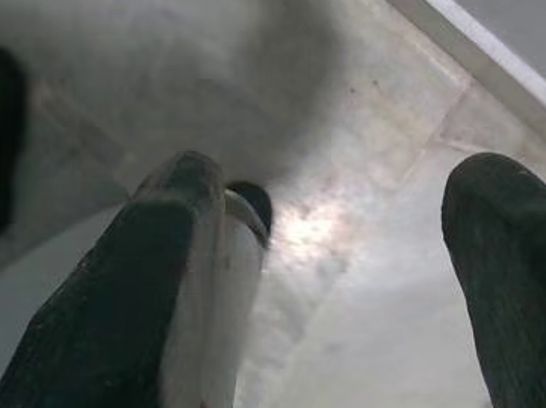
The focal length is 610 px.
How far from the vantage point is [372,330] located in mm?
663

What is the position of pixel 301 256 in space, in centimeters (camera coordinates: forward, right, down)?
(65.3, 3.0, 5.4)

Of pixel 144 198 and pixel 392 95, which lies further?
pixel 392 95

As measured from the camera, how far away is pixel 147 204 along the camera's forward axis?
7.8 centimetres

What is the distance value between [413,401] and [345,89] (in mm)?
339

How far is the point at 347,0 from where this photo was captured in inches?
24.22

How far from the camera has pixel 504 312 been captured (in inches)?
3.08

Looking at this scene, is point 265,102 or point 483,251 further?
point 265,102

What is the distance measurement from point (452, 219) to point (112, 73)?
583mm

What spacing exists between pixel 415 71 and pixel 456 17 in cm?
10.2

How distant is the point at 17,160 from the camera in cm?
64.6

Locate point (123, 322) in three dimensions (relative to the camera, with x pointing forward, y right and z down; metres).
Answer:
(0.062, -0.015, 0.012)

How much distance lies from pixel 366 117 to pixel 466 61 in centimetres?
11.4

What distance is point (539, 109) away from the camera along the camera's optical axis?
0.563 metres

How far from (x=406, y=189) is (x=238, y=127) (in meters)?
0.187

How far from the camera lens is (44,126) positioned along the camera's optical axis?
640mm

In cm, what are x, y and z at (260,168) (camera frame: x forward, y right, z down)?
(64.2, -1.3, -3.7)

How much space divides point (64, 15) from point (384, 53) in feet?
1.101

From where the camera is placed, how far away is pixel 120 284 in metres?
0.066

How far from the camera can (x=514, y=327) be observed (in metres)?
0.075

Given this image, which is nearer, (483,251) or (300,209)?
(483,251)
